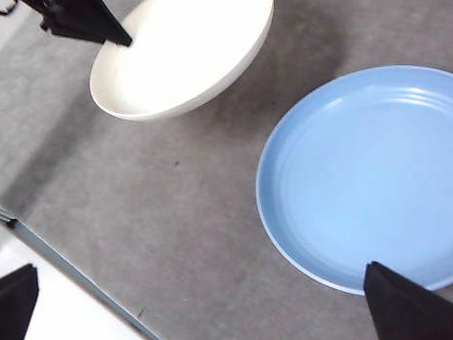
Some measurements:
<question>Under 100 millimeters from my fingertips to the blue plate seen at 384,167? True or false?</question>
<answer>false</answer>
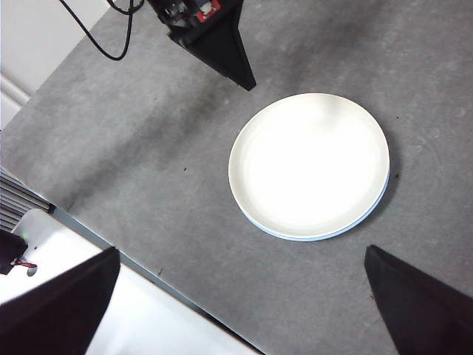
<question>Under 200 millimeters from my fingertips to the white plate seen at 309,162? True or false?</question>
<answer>false</answer>
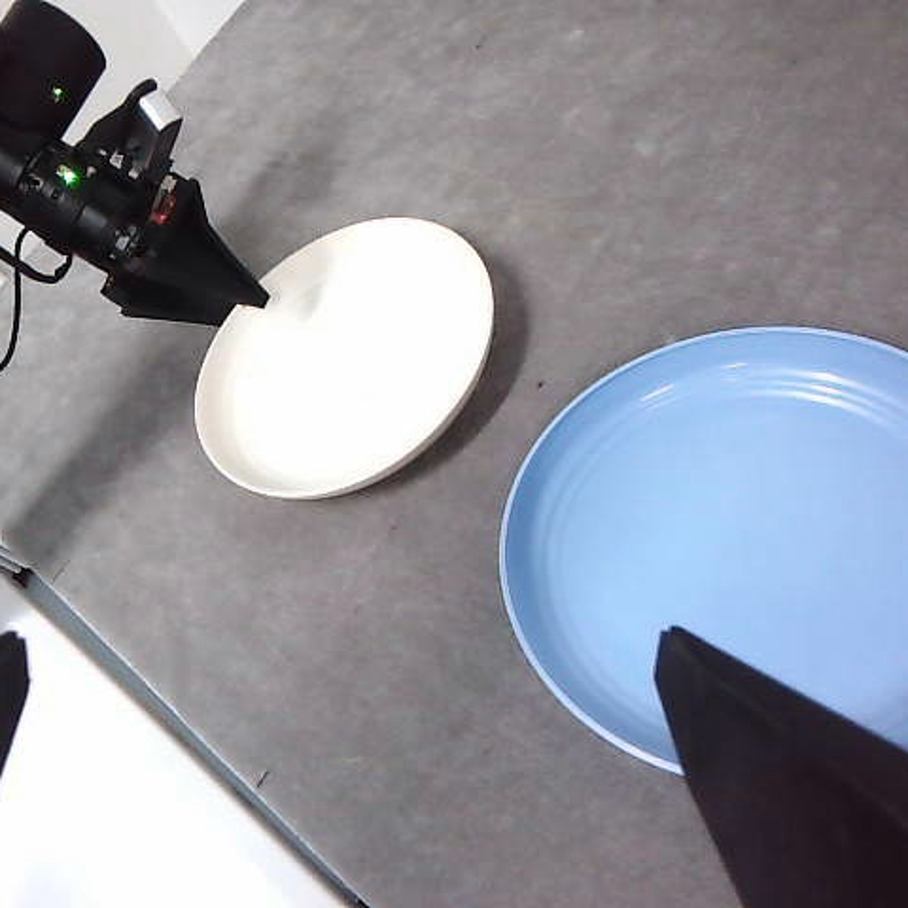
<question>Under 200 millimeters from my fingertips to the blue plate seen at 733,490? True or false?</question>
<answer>false</answer>
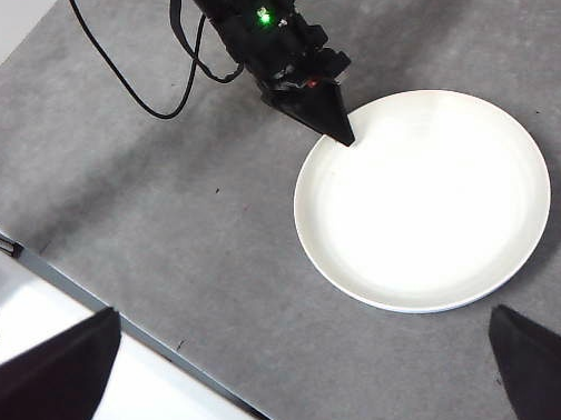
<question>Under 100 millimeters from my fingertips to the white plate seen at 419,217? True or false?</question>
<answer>false</answer>
